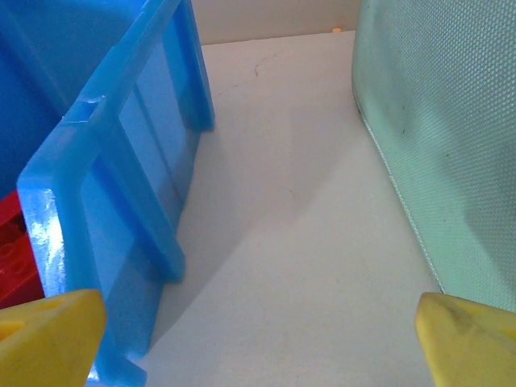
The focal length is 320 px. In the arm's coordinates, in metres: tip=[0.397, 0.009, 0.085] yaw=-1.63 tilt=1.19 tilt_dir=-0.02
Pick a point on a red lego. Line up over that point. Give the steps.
Red lego: at (20, 284)
Where the gripper would land: (273, 366)
Error right in the picture ≈ -0.130 m
Error up in the picture ≈ 0.035 m
Picture right, in the arm's axes = (cos(yaw), sin(yaw)) = (cos(-1.63), sin(-1.63)) = (-0.059, -0.998)
Picture up, in the arm's axes = (-sin(yaw), cos(yaw)) = (0.998, -0.059)
Move = error right · picture right + error up · picture up = -0.130 · (-0.059, -0.998) + 0.035 · (0.998, -0.059) = (0.043, 0.128) m
Goal = tip + move = (0.397, 0.009) + (0.043, 0.128) = (0.440, 0.137) m
Distance to move = √(0.043² + 0.128²) = 0.135 m
Lined up before the move (within 0.02 m)? 0.135 ≥ 0.02, so no
